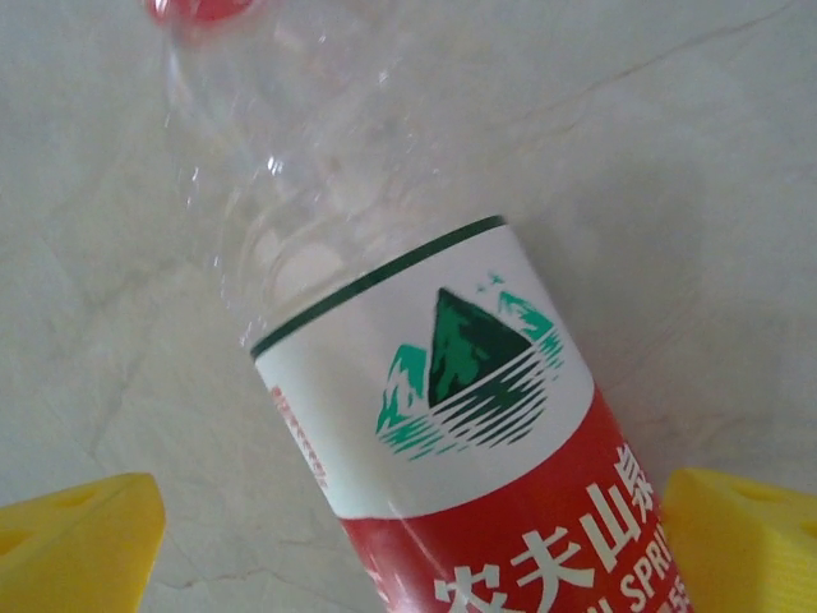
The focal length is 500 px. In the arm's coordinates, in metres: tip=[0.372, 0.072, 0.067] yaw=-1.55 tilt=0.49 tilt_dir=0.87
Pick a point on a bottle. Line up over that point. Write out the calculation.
Bottle: at (447, 422)
Where the gripper would land: (414, 492)
Gap right in the picture ~ 0.005 m
Gap up in the picture ~ 0.013 m
Picture right, in the arm's axes = (cos(yaw), sin(yaw)) = (cos(-1.55), sin(-1.55)) = (0.021, -1.000)
Picture up, in the arm's axes = (-sin(yaw), cos(yaw)) = (1.000, 0.021)
Move = gap right * picture right + gap up * picture up = 0.005 * (0.021, -1.000) + 0.013 * (1.000, 0.021) = (0.013, -0.005) m
Goal = tip + move = (0.372, 0.072) + (0.013, -0.005) = (0.385, 0.067) m
Distance to move = sqrt(0.013**2 + (-0.005)**2) = 0.014 m
Already lined up (within 0.02 m)? 0.014 < 0.02, so yes
